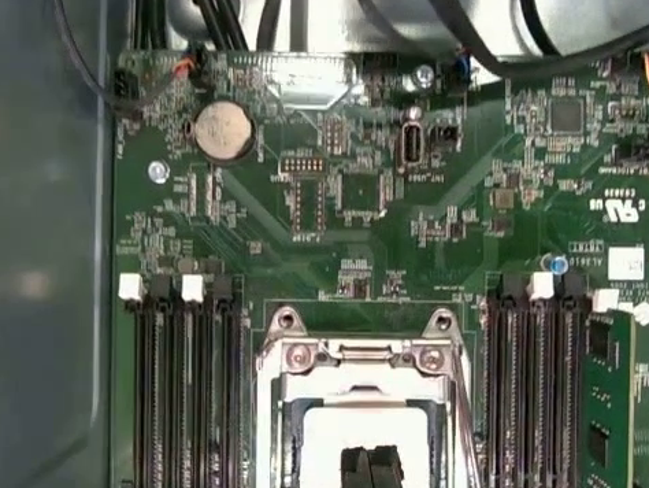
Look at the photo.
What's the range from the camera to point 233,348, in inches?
Estimated at 7.5 inches.
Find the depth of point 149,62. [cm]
Depth: 19.7 centimeters.
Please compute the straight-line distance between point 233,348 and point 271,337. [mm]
They're about 14 millimeters apart.
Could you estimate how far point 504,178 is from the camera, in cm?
It's 19.5 centimeters away.
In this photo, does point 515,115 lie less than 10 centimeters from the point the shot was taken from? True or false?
False.
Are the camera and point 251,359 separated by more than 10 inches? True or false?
False.
